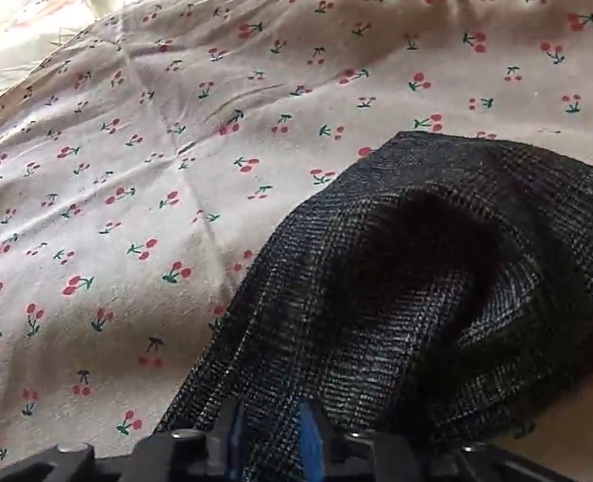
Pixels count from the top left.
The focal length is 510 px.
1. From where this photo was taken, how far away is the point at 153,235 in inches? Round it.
9
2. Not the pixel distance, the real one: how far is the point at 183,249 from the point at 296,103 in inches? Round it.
5
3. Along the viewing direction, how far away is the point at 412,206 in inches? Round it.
7
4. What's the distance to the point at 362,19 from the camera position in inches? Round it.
12
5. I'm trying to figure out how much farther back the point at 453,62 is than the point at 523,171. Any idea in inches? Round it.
4
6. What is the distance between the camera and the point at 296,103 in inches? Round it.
12
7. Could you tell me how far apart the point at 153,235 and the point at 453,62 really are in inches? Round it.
8
